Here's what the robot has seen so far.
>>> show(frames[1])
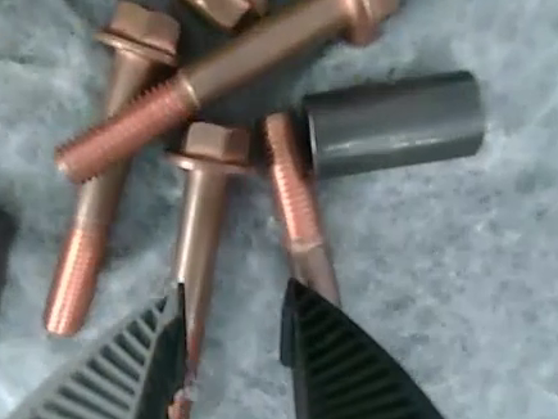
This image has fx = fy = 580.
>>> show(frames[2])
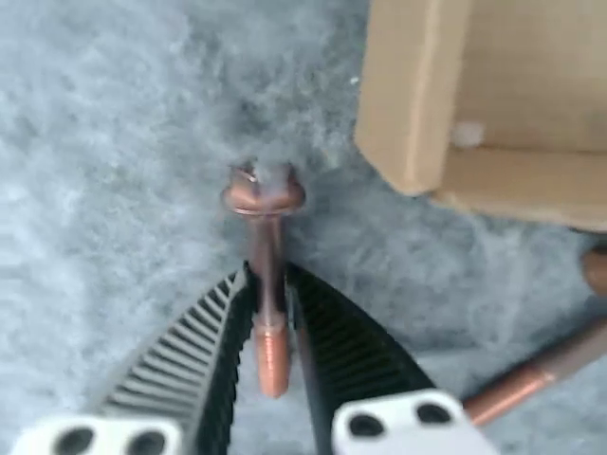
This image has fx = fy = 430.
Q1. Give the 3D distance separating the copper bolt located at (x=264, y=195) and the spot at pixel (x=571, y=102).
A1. Approximately 0.079 metres.

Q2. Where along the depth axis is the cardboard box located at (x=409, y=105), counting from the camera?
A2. Approximately 0.065 metres.

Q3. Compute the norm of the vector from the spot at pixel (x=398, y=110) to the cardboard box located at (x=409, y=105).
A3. Approximately 0.005 metres.

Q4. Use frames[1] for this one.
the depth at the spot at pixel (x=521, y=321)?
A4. Approximately 0.139 metres.

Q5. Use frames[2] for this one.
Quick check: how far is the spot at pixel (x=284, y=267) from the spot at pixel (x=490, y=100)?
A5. Approximately 0.067 metres.

